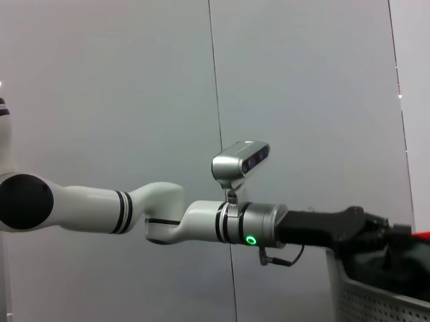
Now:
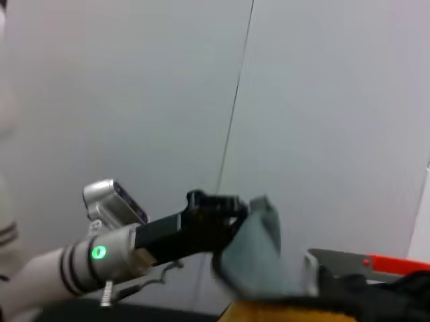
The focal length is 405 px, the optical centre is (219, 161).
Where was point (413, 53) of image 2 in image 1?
[362, 57]
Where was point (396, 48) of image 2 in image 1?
[346, 56]
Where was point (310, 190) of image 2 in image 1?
[309, 197]
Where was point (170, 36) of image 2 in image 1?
[151, 95]
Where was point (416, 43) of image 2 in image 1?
[361, 48]
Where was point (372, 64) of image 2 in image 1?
[330, 74]
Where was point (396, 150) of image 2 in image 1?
[374, 142]
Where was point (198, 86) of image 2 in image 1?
[186, 130]
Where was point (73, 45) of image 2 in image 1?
[68, 124]
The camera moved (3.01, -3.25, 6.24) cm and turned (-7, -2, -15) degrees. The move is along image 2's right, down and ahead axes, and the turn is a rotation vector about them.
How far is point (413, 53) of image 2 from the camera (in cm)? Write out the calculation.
In image 1: (362, 57)
Lens distortion: small
Corrected for the turn = (362, 57) rotated by (7, 2, 15) degrees = (413, 46)
Shift in y = 46 - 53 = -7 px, too small to triangulate
Depth by eye ~ 77.5 cm
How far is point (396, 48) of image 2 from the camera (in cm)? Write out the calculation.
In image 1: (346, 56)
Lens distortion: small
Corrected for the turn = (346, 56) rotated by (7, 2, 15) degrees = (397, 41)
Shift in y = 41 - 48 = -7 px, too small to triangulate
Depth by eye ~ 76.9 cm
